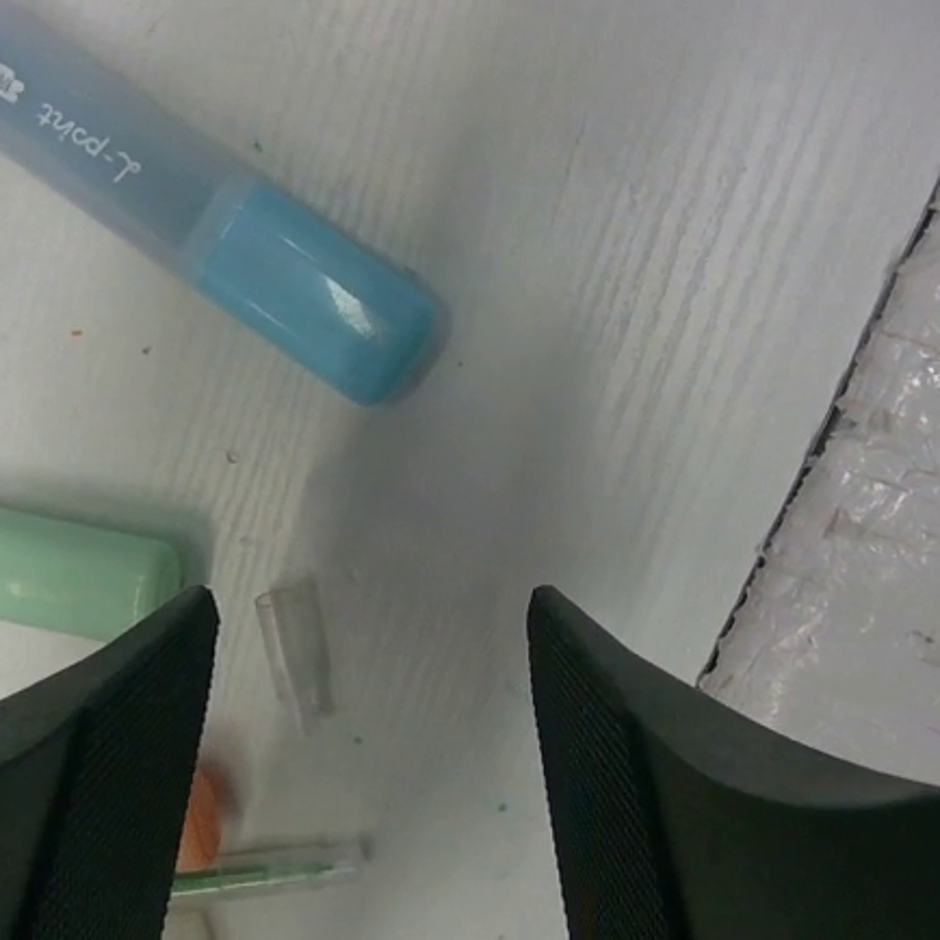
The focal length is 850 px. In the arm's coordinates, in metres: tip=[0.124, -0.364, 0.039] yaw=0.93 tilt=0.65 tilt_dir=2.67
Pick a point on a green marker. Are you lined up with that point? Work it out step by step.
Green marker: pixel (22, 568)
Where the gripper would land if lowered straight down: (388, 587)
Offset right in the picture: about -0.074 m
Offset up in the picture: about 0.005 m
Picture right, in the arm's axes = (cos(yaw), sin(yaw)) = (cos(0.93), sin(0.93)) = (0.598, 0.802)
Picture up, in the arm's axes = (-sin(yaw), cos(yaw)) = (-0.802, 0.598)
Move = offset right * picture right + offset up * picture up = -0.074 * (0.598, 0.802) + 0.005 * (-0.802, 0.598) = (-0.048, -0.056) m
New position = tip + move = (0.124, -0.364) + (-0.048, -0.056) = (0.076, -0.420) m
Distance to move = sqrt((-0.048)^2 + (-0.056)^2) = 0.074 m
Lined up (within 0.02 m)? 0.074 >= 0.02, so no
